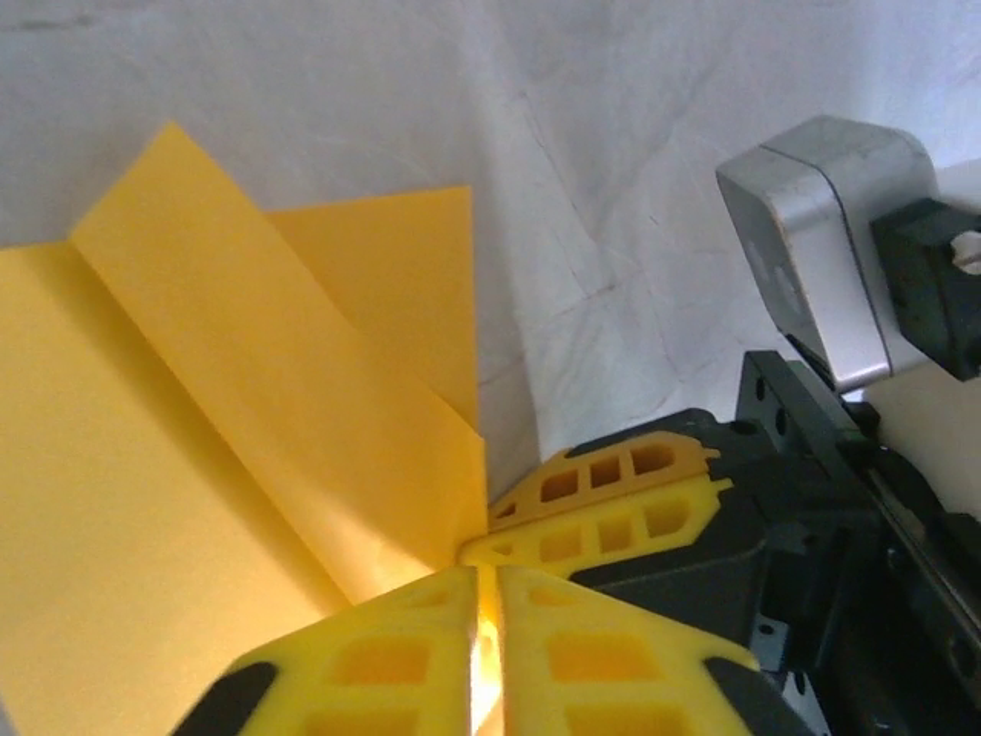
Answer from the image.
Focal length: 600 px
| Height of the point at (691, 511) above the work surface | 4.7 cm |
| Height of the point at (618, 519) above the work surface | 3.4 cm |
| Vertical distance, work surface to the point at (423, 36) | 0.0 cm |
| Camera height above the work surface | 9.8 cm |
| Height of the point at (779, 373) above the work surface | 3.9 cm |
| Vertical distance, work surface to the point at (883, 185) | 6.7 cm |
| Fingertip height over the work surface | 4.3 cm |
